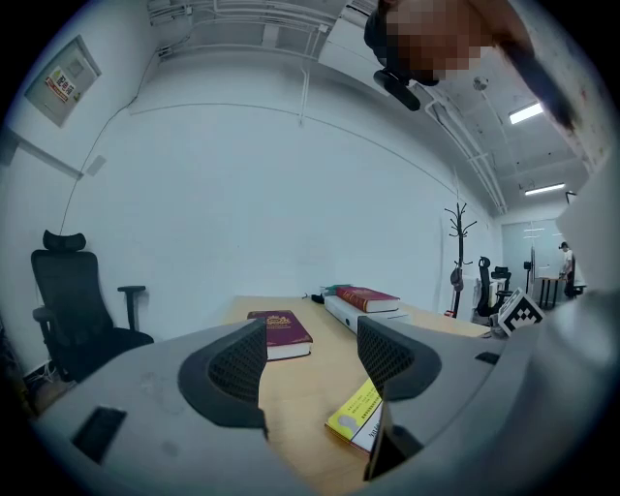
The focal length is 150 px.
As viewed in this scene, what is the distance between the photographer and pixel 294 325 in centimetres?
40.2

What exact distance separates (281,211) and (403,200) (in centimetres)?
112.8

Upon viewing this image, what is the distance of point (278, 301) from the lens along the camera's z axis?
2.473 ft

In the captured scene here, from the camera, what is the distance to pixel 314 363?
0.29m

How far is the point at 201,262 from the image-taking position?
703mm

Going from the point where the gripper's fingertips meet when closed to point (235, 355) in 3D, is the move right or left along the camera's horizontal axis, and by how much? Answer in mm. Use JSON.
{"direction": "left", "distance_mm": 45}

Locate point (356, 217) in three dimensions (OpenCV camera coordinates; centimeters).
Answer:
(32.2, -22.2, 102.9)

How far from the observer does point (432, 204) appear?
140.2cm

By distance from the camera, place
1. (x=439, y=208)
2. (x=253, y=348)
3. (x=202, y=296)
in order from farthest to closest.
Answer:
(x=439, y=208), (x=202, y=296), (x=253, y=348)

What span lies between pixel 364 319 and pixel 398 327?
2.4 centimetres

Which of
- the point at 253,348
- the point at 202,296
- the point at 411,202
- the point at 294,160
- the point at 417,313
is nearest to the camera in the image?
the point at 253,348

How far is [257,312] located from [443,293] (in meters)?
2.11

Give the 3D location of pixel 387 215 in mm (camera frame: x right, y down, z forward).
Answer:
(619, -270, 1130)

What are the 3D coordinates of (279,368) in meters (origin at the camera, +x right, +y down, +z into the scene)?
(-0.073, 0.266, 0.265)

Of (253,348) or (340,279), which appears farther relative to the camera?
(340,279)

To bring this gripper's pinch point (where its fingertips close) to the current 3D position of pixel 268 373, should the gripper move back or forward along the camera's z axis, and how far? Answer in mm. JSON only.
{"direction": "forward", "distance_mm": 134}

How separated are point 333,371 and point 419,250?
1.45 m

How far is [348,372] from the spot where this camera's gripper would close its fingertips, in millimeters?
279

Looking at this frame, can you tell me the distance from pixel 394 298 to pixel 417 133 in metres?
2.31

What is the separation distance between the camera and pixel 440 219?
145.2cm

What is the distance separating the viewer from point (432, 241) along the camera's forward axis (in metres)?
1.36

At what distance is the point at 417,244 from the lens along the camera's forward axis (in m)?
1.26

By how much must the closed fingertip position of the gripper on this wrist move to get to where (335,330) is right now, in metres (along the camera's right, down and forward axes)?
(0.073, 0.239, 0.362)

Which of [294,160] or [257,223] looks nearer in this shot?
[257,223]

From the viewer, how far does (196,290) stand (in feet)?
2.24

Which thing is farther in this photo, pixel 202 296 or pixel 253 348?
pixel 202 296

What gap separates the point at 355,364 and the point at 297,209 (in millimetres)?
817
